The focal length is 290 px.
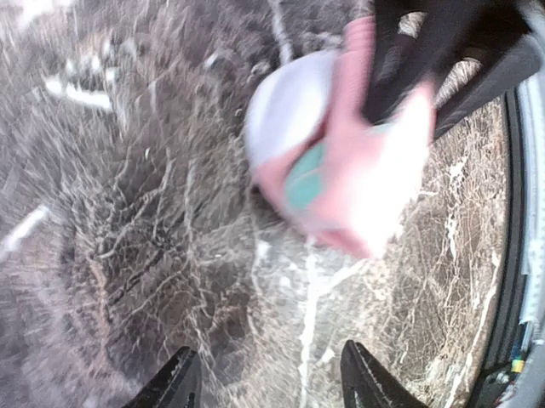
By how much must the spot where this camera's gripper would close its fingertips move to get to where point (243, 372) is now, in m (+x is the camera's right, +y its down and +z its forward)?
(-0.014, 0.029, 0.036)

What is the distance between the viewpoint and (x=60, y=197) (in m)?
0.11

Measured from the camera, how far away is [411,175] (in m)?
0.10

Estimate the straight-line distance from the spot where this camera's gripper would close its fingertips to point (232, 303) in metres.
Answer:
0.04

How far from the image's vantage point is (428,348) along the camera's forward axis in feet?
0.55

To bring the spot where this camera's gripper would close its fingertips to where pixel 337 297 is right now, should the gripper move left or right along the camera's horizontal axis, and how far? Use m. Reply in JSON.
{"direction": "right", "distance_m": 0.035}

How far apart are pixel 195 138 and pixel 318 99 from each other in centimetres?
5.6

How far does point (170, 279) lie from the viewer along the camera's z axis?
0.12 m

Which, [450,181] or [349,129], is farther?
[450,181]

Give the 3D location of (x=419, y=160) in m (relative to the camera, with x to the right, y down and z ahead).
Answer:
(0.061, -0.018, 0.104)

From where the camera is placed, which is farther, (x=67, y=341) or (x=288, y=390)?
(x=288, y=390)

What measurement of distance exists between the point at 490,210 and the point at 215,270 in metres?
0.22

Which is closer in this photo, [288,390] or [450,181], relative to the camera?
[288,390]

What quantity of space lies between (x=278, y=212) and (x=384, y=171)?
0.06 m

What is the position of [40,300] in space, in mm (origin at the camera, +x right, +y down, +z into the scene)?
(-103, 44, 101)

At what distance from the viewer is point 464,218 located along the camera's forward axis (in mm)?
178

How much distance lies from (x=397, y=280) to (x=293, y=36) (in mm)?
151

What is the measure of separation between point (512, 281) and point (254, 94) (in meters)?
0.28

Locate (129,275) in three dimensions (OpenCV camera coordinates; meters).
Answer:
(-0.059, 0.031, 0.115)

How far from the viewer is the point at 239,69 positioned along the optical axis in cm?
13.2

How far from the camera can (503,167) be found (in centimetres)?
20.1

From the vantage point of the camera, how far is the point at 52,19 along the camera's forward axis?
0.337ft

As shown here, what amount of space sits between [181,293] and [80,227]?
5.4 centimetres

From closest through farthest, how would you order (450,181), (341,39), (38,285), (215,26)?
(38,285)
(215,26)
(341,39)
(450,181)

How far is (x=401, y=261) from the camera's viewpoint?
158 millimetres

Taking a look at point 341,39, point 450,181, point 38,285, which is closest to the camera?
point 38,285

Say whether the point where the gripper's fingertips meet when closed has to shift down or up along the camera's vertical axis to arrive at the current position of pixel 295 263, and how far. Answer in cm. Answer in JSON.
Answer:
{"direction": "up", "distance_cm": 2.6}
